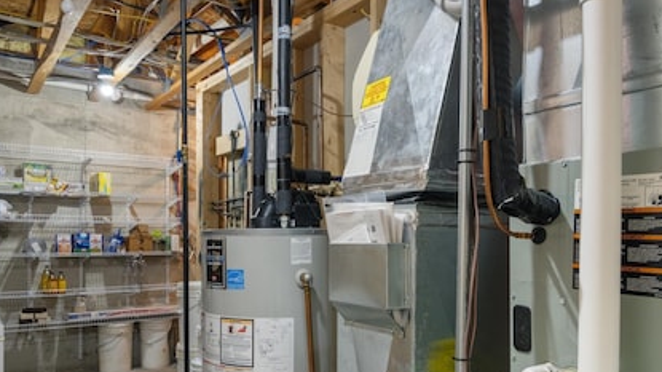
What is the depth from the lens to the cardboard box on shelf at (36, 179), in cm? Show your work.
Edge pixels: (36, 163), (36, 192)
Physical span across the view ~ 24.9 cm
Apparent span = 192 - 163 = 29 px
Focal length ~ 530 px
Depth = focal length * physical span / apparent span = 530 * 24.9 / 29 = 455.1 cm
